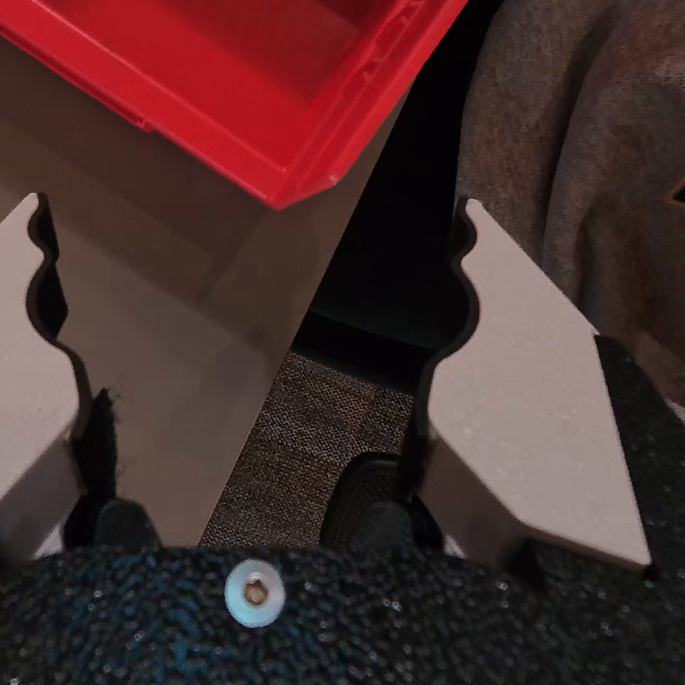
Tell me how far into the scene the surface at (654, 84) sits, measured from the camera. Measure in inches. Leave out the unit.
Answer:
9.3
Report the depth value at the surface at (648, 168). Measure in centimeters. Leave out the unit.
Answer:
25.9
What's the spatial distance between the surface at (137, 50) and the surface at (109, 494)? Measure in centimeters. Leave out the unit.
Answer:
22.1
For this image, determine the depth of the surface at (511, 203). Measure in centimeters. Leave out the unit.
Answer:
30.3
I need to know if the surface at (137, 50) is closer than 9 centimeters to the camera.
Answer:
No.
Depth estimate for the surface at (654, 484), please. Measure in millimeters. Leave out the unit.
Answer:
76
